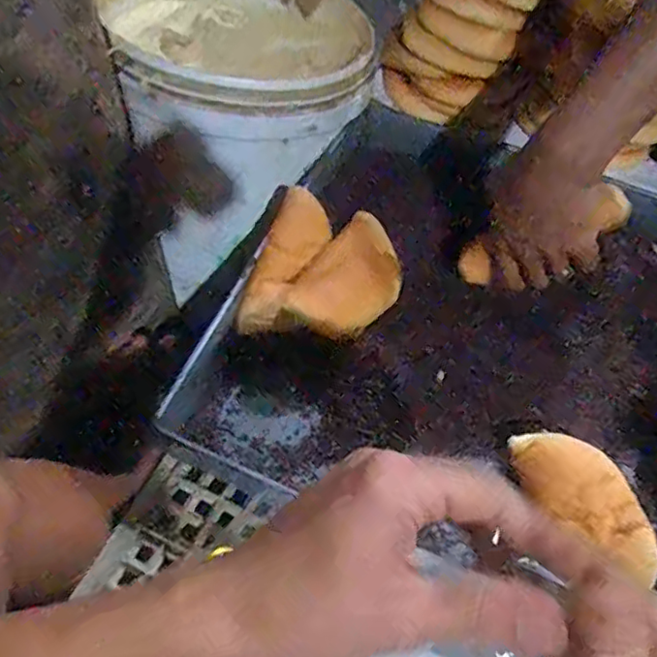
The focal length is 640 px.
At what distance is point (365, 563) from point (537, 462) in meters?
0.33

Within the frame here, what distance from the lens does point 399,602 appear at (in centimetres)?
22.2

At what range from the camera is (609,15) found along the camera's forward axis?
2.139ft

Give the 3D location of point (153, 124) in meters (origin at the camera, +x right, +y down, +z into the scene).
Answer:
(-0.172, -0.201, 0.626)

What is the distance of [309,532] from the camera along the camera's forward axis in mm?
226

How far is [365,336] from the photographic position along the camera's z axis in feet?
1.93

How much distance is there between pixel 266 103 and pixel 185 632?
0.52m

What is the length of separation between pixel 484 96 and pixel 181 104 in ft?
1.09

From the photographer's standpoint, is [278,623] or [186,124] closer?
[278,623]

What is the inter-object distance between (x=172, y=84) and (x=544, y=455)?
0.47 m

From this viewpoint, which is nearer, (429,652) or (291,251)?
(429,652)

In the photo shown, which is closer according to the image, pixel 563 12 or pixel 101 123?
pixel 101 123

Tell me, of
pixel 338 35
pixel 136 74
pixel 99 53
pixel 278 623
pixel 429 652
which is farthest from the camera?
pixel 338 35

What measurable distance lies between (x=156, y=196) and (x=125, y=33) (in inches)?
8.35

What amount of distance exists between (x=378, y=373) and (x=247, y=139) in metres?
0.27

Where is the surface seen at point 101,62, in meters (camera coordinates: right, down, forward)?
(-0.182, -0.213, 0.511)

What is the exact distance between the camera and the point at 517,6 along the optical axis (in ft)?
2.17

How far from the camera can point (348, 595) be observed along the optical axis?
0.22 metres

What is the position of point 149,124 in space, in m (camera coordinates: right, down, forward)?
(-0.176, -0.201, 0.628)

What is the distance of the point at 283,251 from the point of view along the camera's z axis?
612mm

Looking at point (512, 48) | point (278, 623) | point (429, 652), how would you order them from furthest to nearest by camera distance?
1. point (512, 48)
2. point (429, 652)
3. point (278, 623)

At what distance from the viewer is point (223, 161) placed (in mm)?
653

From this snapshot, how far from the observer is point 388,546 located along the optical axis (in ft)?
0.74
